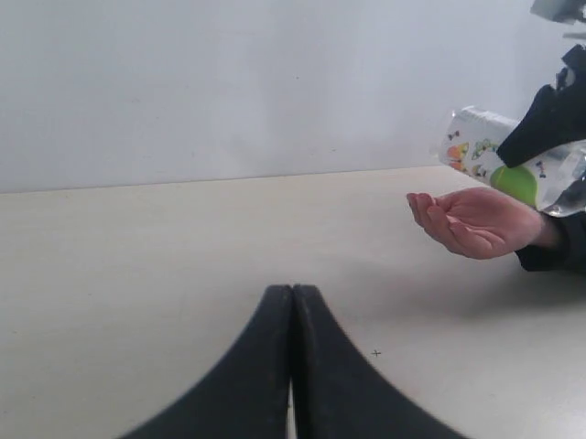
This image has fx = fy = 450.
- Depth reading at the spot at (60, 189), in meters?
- 0.608 metres, roughly.
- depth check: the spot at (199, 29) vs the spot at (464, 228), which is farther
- The spot at (199, 29) is deeper.
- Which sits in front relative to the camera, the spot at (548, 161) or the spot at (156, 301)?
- The nearer one is the spot at (548, 161).
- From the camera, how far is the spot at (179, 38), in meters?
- That's 0.566 metres.
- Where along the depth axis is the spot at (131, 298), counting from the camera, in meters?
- Depth: 0.441 metres.
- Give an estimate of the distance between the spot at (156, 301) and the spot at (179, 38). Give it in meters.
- 0.325 metres or so.
